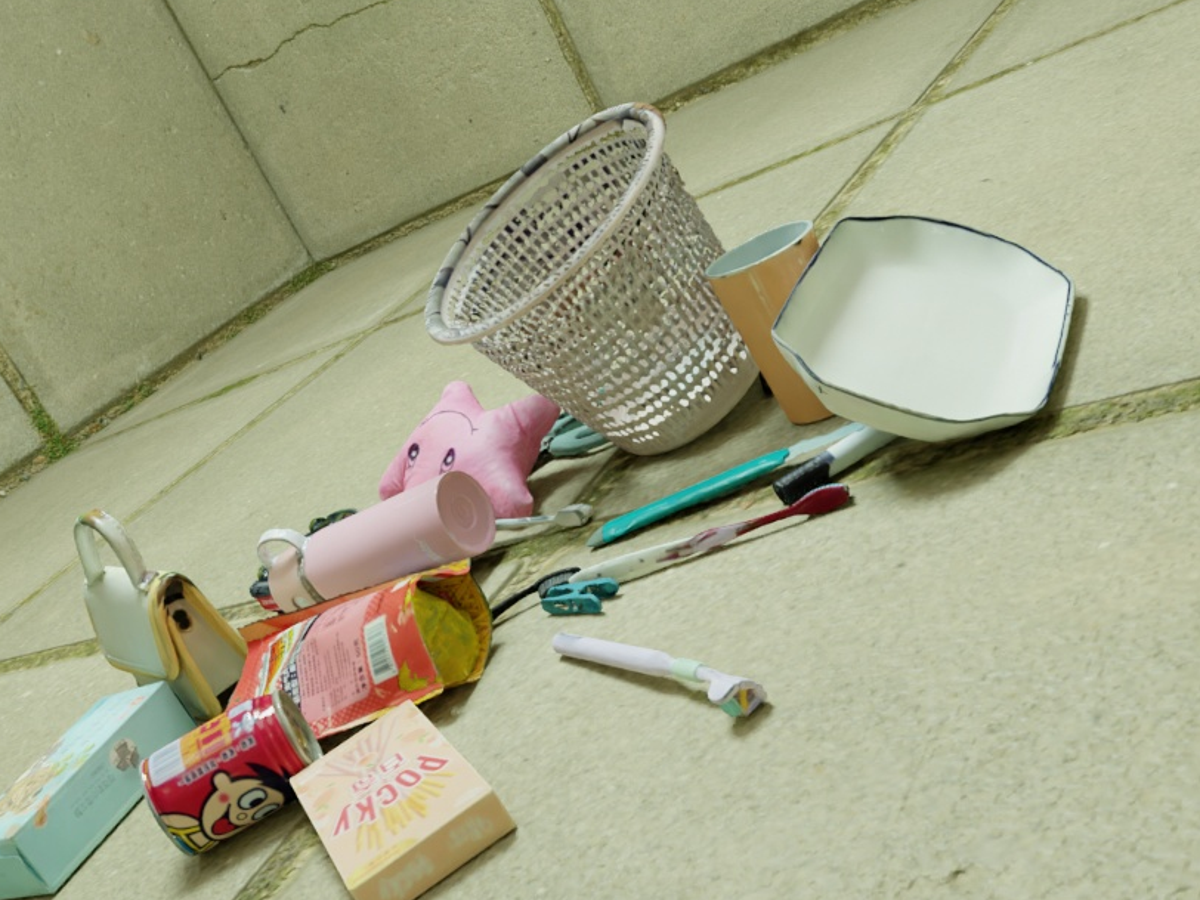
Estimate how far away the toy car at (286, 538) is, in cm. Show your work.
Edges: (350, 508), (265, 609)
Real size parallel to the image plane ≈ 11.3 cm
Size in the image = √((350 − 265)² + (609 − 508)²) = 132 px
Focal length ≈ 1360 px
Distance = focal length × real size ÷ size in the image = 1360 × 11.3 ÷ 132 = 116.4 cm
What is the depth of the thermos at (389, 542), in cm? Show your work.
Edges: (253, 584), (494, 512)
Real size parallel to the image plane ≈ 19.3 cm
Size in the image = √((494 − 253)² + (584 − 512)²) = 252 px
Distance = focal length × real size ÷ size in the image = 1360 × 19.3 ÷ 252 = 104.2 cm
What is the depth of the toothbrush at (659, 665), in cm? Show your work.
Edges: (556, 636), (762, 704)
Real size parallel to the image plane ≈ 11.5 cm
Size in the image = √((762 − 556)² + (704 − 636)²) = 217 px
Distance = focal length × real size ÷ size in the image = 1360 × 11.5 ÷ 217 = 72.1 cm
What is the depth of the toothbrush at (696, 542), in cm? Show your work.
Edges: (574, 582), (849, 490)
Real size parallel to the image plane ≈ 17.7 cm
Size in the image = √((849 − 574)² + (582 − 490)²) = 290 px
Distance = focal length × real size ÷ size in the image = 1360 × 17.7 ÷ 290 = 83.0 cm
